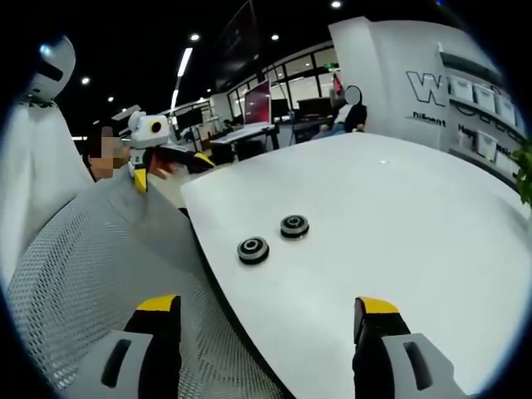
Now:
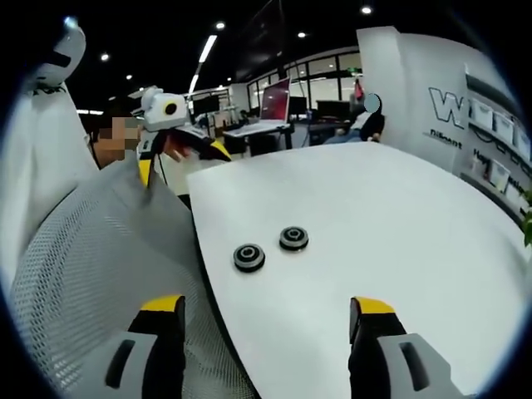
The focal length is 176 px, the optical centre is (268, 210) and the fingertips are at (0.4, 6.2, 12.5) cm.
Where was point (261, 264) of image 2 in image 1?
[265, 255]
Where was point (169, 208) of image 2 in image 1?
[165, 215]
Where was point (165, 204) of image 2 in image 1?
[161, 212]
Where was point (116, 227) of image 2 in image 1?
[117, 232]
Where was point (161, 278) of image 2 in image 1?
[163, 280]
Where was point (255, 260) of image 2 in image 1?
[259, 251]
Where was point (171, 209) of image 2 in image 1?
[168, 215]
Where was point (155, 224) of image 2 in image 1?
[154, 229]
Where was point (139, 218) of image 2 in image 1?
[138, 224]
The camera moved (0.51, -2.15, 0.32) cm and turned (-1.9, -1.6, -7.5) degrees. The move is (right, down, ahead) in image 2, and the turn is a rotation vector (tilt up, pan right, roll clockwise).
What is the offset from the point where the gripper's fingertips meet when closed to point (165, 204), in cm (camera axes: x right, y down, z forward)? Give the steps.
Match in image 1: (161, 212)
Lens distortion: too large to triangulate
Depth: about 28.7 cm
Right of the camera: about -19.1 cm
Down from the camera: about -1.1 cm
Offset = (right, down, depth) - fingertips = (-19.1, -1.1, 28.7) - (0.4, 6.2, 12.5) = (-19.5, -7.3, 16.2) cm
Is that point where the fingertips would close? no
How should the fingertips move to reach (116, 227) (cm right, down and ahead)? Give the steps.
Match in image 1: (117, 232)
Lens distortion: too large to triangulate
Depth: about 14.3 cm
Right of the camera: about -17.0 cm
Down from the camera: about 1.8 cm
Offset = (right, down, depth) - fingertips = (-17.0, 1.8, 14.3) - (0.4, 6.2, 12.5) = (-17.4, -4.4, 1.8) cm
Is that point where the fingertips would close? no
